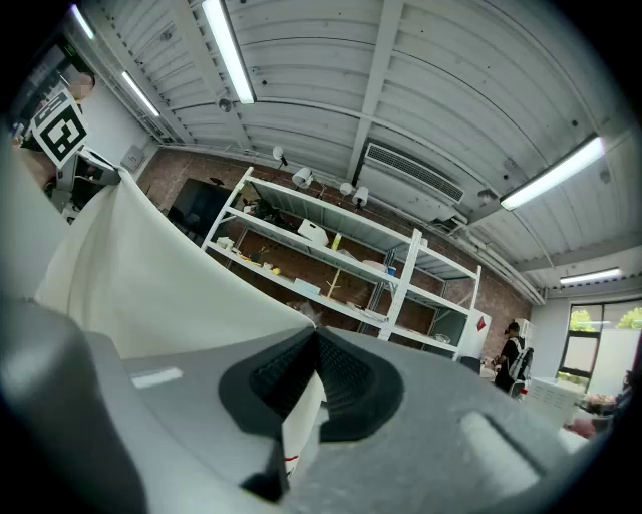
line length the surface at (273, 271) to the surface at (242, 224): 1.1 metres
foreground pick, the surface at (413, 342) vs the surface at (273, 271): the surface at (273, 271)
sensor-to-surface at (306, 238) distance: 1.4 metres
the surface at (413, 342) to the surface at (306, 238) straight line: 2.0 metres
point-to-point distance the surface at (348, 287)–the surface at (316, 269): 0.5 metres
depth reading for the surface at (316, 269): 1.9 metres
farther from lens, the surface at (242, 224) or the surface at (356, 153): the surface at (242, 224)
